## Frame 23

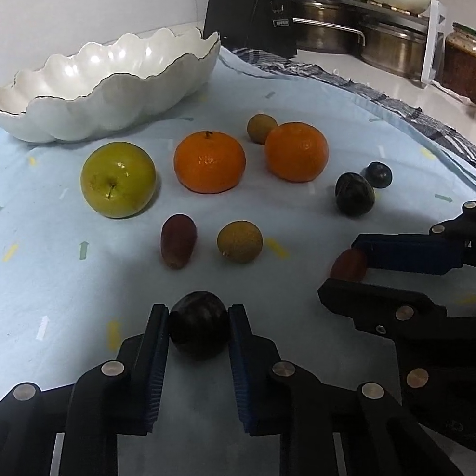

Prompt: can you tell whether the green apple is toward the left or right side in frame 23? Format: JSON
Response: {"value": "left"}

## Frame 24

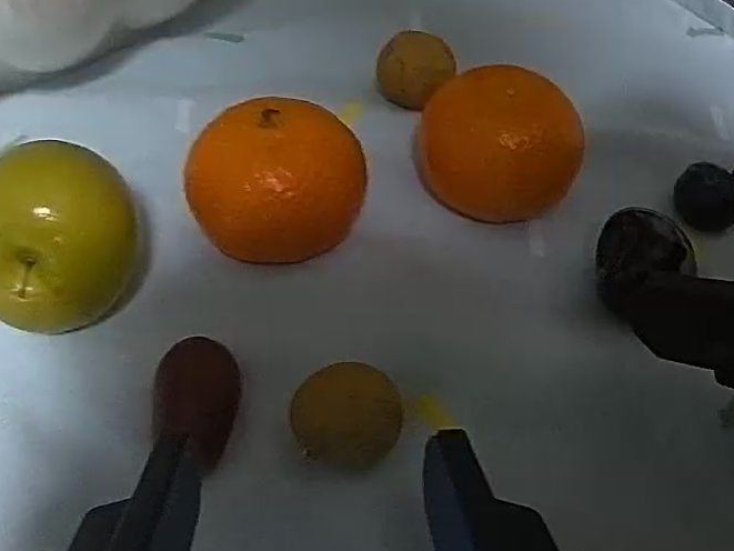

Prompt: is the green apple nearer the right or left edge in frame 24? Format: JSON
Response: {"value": "left"}

